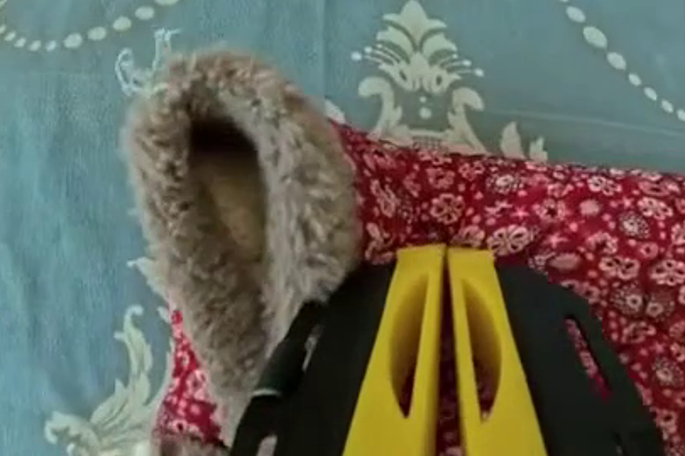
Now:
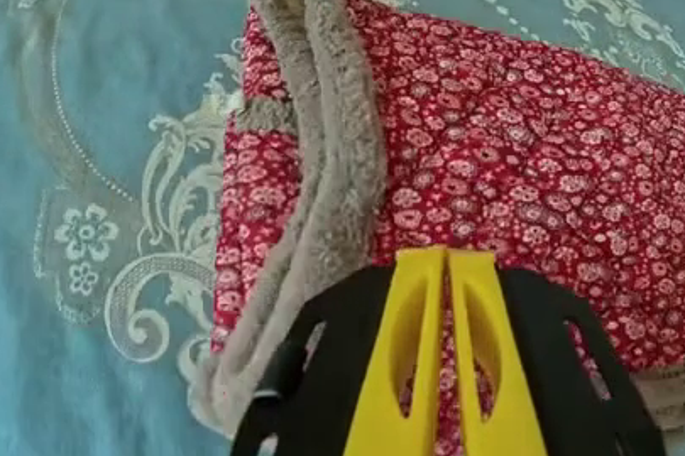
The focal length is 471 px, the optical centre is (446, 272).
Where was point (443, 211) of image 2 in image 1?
out of view
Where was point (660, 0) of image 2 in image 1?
out of view
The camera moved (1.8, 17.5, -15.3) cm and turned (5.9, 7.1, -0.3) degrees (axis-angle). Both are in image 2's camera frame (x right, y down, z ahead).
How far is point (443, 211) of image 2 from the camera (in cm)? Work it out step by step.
Same point in image 1: out of view, so can't triangulate
Depth by eye: about 27.8 cm
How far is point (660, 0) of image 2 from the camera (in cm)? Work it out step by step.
Same point in image 1: out of view, so can't triangulate
Depth by eye: about 67.0 cm
